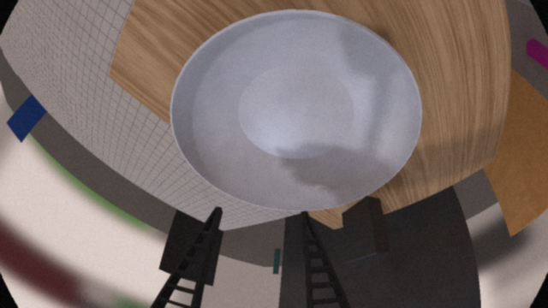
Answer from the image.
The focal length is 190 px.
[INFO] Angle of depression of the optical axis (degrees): 42
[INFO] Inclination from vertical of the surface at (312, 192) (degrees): 39
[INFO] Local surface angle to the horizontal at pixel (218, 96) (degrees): 30
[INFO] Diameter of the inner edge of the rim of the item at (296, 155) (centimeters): 21.4
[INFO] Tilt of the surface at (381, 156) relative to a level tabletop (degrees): 48
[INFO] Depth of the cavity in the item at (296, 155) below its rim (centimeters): 4.8
